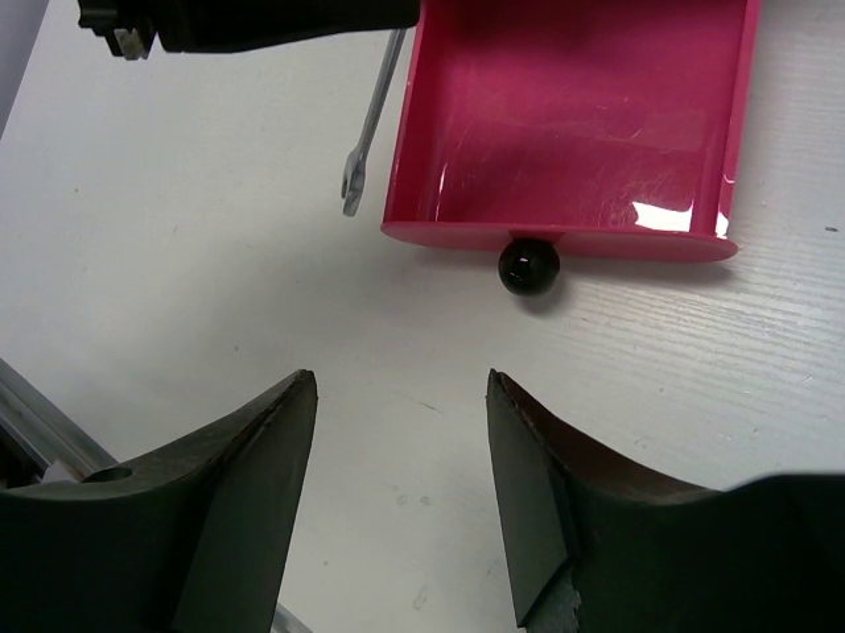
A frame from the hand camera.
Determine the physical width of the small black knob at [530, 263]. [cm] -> It's about 2.9 centimeters across.
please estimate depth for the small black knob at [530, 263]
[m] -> It's about 0.250 meters away.
